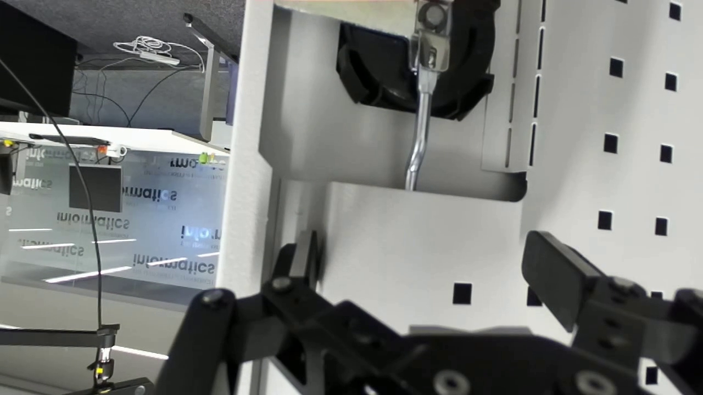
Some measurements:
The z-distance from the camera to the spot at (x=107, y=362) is 2.5 ft.
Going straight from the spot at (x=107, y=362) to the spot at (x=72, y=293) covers 10.4 ft.
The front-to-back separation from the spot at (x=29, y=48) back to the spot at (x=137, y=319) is 2.2 ft.
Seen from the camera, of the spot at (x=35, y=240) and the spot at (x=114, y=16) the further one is the spot at (x=35, y=240).
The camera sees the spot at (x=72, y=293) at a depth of 10.7 ft.
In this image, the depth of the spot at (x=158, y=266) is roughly 10.2 ft.
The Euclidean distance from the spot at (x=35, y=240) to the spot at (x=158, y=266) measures 4.3 ft.
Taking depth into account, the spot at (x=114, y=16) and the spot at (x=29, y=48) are 2.0 ft apart.
